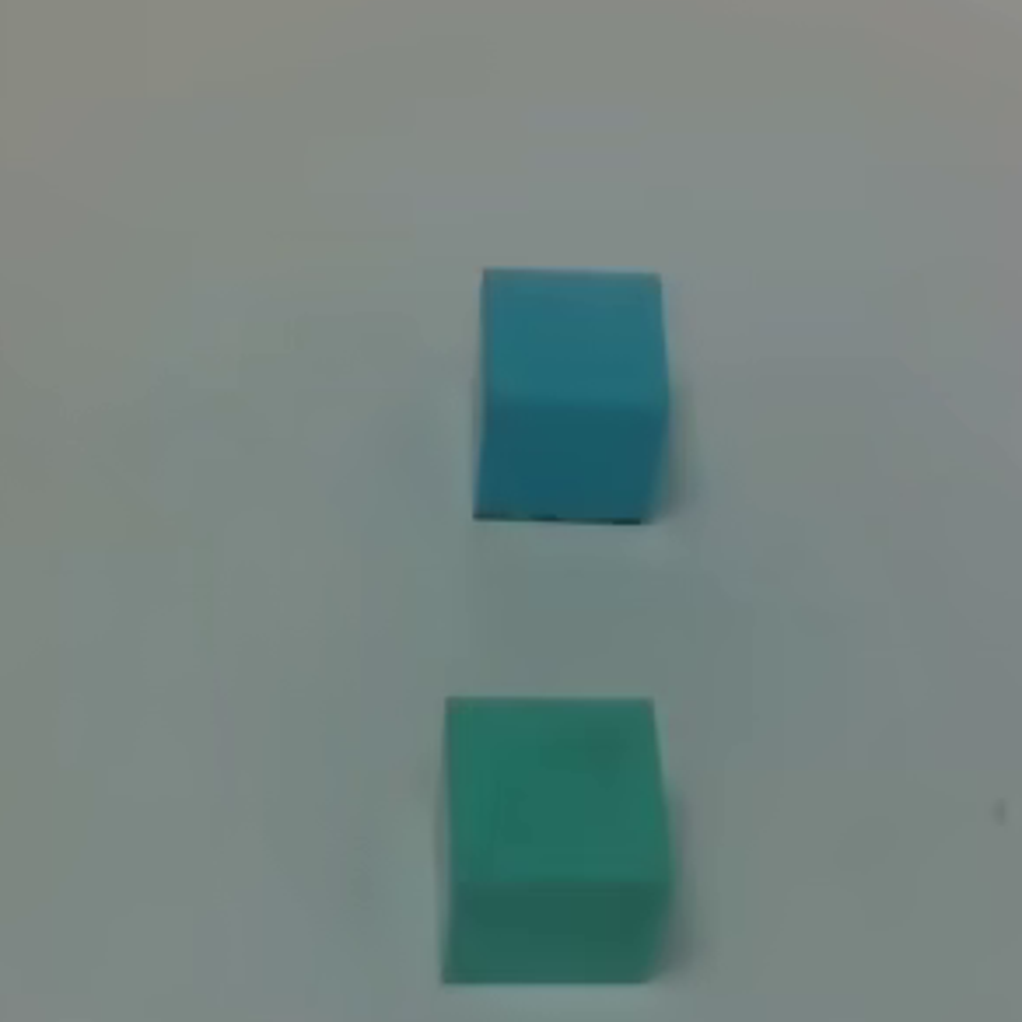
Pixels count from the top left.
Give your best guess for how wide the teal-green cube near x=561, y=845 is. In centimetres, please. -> Around 3.8 cm across.
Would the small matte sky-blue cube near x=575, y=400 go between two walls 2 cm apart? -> nope
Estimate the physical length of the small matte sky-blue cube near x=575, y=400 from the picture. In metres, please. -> I make the small matte sky-blue cube near x=575, y=400 about 0.053 m.
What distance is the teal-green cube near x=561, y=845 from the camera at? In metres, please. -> Roughly 0.365 m.
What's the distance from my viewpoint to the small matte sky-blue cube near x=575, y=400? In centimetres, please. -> I'd say 43.4 cm.
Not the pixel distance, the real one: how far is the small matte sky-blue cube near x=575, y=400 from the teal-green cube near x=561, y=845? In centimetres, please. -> About 11.1 cm apart.
